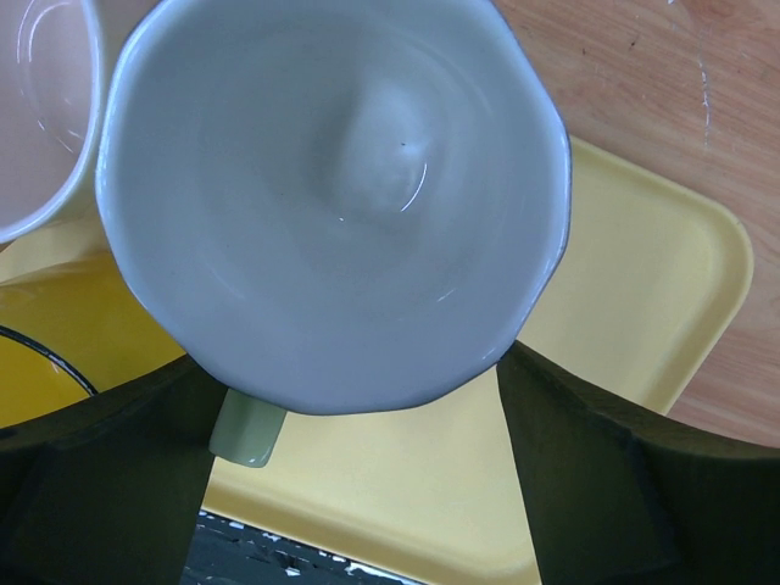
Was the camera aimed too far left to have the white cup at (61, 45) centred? no
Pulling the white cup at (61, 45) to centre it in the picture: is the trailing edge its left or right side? left
